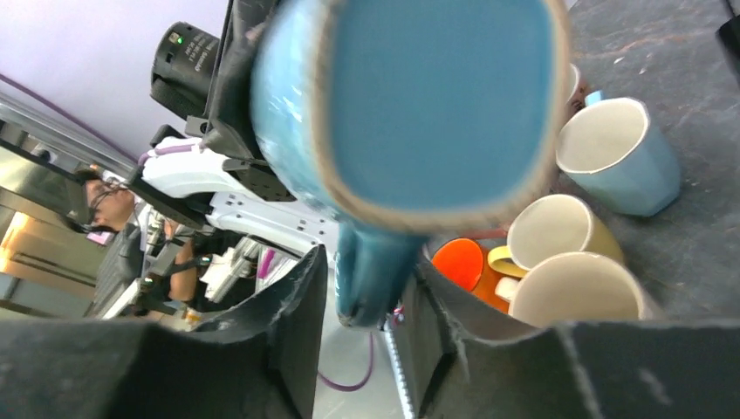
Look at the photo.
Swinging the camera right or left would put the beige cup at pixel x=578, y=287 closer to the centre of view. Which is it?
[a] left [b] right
[b]
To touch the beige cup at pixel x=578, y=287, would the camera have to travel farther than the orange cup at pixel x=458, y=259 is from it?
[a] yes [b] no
[b]
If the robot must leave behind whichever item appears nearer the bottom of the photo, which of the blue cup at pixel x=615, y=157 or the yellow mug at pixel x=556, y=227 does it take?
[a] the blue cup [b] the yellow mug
[a]
